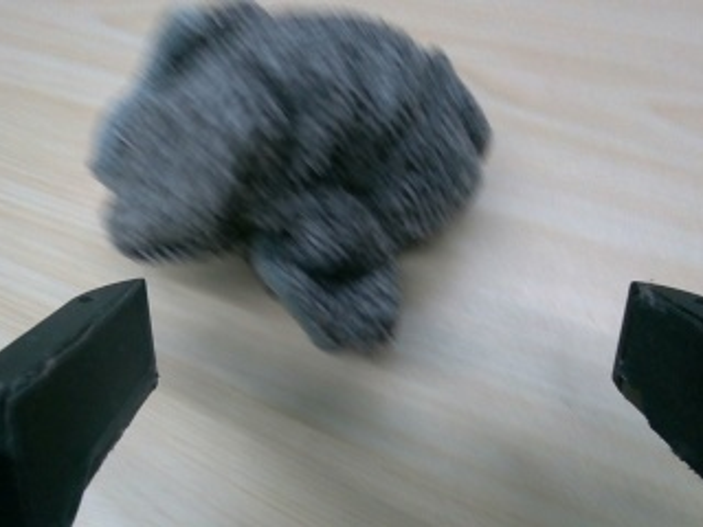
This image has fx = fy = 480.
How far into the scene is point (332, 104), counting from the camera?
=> About 4.0 inches.
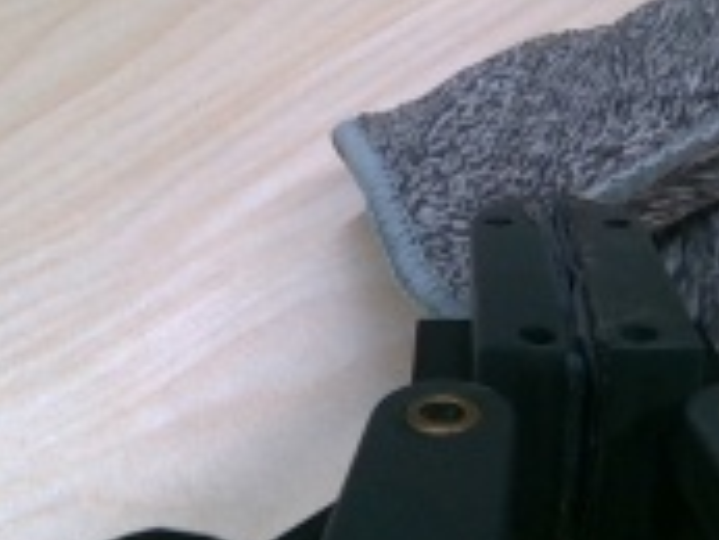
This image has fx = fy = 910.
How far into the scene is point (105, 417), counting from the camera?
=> About 7.3 inches.
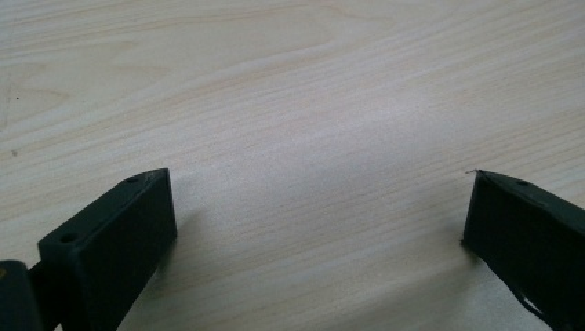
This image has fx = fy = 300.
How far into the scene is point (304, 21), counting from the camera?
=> About 5.8 inches.
